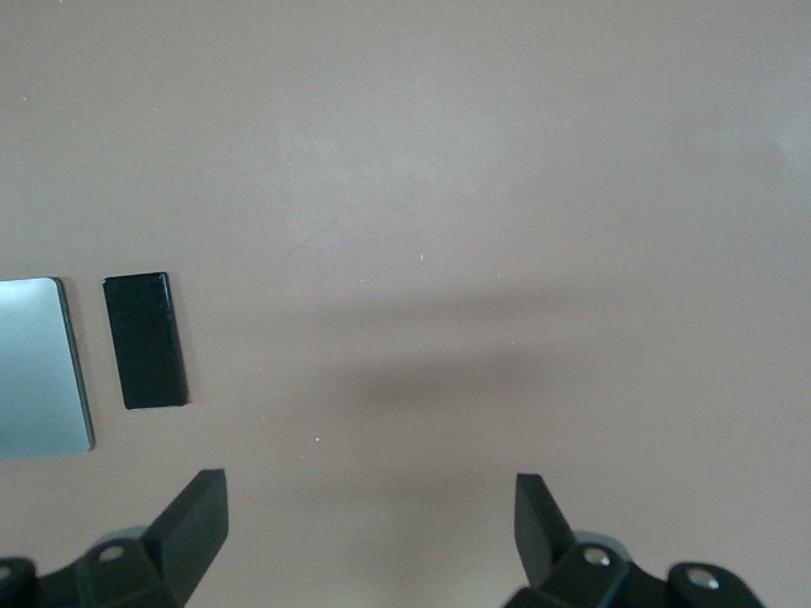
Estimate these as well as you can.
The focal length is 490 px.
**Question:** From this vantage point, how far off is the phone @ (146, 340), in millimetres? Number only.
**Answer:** 561

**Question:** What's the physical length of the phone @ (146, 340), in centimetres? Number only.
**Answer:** 16

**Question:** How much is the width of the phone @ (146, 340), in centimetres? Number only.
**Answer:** 8

